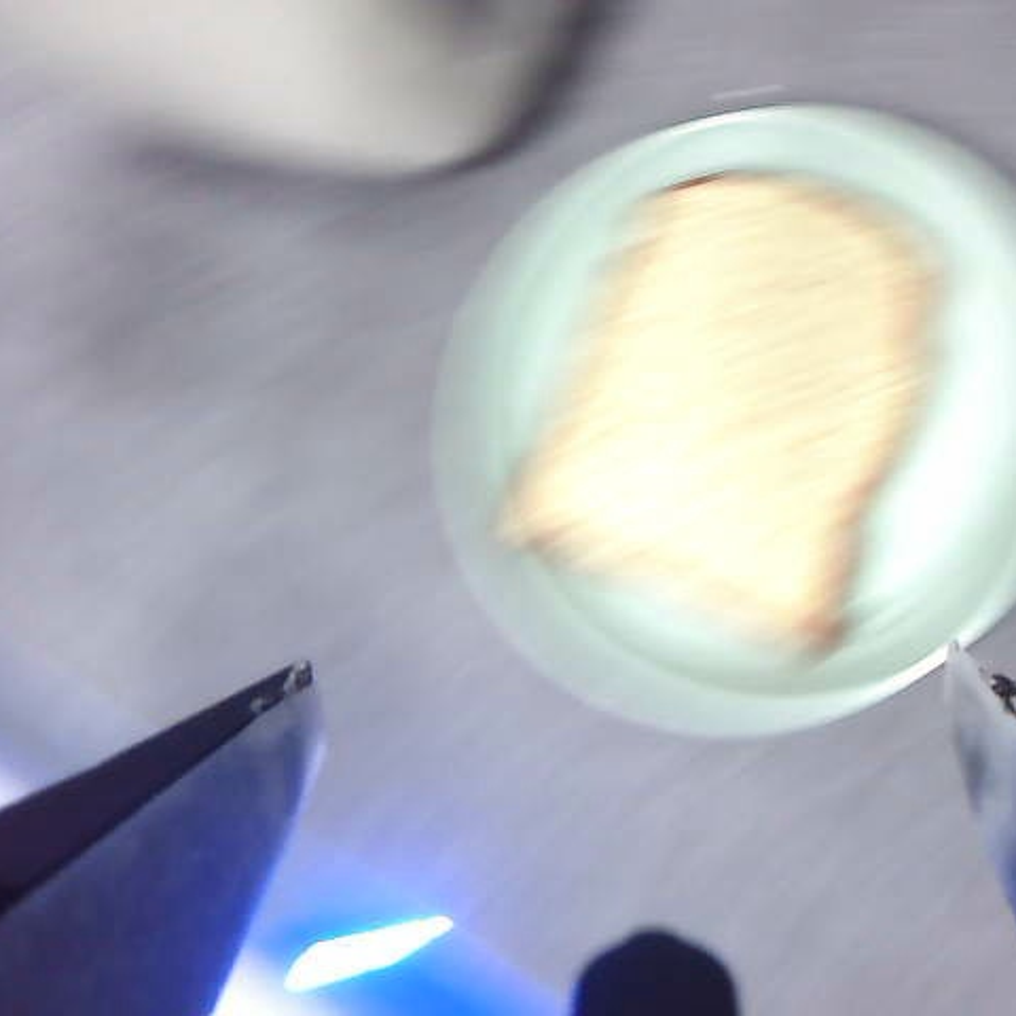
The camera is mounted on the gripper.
**Quick check: width of the bread at <733, 418> (centimeters)? Round it. Number only.**
11

**Next, the distance between the bread at <733, 418> and the pale green plate at <972, 513>. I need it in centimeters. Round it. Number only.**
8

